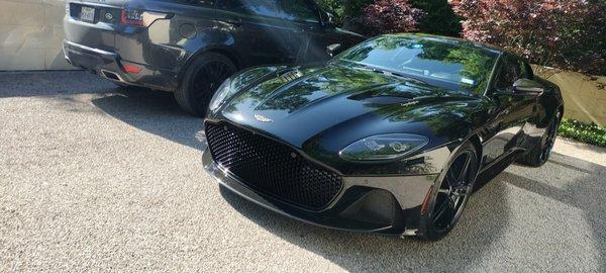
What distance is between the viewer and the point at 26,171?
3.48m

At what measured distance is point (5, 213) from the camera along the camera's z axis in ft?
9.41

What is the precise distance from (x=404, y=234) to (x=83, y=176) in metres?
2.32

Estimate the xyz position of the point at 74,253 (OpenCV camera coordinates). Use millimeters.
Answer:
(-1218, 621, 2564)

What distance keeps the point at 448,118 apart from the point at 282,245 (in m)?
1.35

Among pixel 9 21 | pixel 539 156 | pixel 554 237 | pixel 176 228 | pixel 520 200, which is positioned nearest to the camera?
pixel 176 228

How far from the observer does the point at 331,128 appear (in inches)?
116

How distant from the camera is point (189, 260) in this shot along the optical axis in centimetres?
265

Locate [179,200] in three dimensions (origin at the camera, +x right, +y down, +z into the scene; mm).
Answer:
(-855, 443, 3328)

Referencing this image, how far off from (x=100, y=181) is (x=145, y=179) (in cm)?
31

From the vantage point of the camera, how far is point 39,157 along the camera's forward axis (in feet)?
12.4

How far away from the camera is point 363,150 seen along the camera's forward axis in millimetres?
2812

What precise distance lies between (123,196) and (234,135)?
2.87ft

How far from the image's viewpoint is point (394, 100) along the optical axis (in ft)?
11.1

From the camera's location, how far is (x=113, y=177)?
3570mm

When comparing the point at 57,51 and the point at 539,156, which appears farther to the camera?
the point at 57,51

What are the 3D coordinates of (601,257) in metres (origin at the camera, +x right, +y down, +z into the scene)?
(2.12, 0.86, 3.42)

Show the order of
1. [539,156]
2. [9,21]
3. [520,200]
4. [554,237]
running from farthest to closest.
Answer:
[9,21] → [539,156] → [520,200] → [554,237]

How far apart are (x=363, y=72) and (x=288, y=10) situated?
2575mm

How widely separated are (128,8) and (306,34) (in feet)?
8.21

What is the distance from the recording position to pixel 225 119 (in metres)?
3.24

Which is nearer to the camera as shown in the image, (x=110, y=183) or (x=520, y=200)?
(x=110, y=183)
